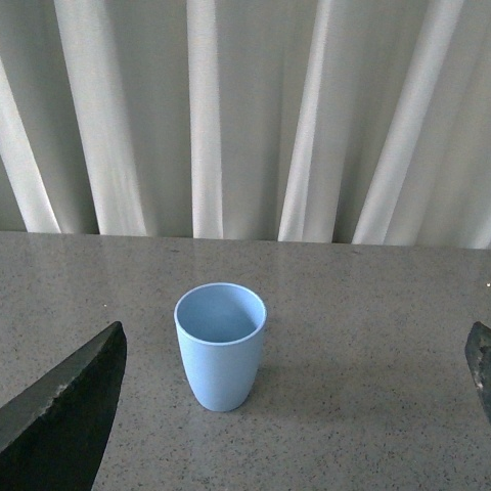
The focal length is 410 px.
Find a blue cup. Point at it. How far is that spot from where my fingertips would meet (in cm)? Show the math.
Where the fingertips would meet: pixel (290, 337), depth ≈ 10.2 cm
Blue cup: pixel (219, 316), depth ≈ 39.4 cm
Forward = object depth - fingertip depth = 39.4 - 10.2 = 29.2 cm
Right of the fingertips ≈ -4.3 cm
Down from the fingertips ≈ 4.1 cm
Distance = sqrt(forward^2 + right^2 + down^2) = sqrt(29.2^2 + (-4.3)^2 + 4.1^2) = 29.8 cm
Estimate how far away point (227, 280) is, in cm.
56.4
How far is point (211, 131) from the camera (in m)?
0.55
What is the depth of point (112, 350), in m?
0.09
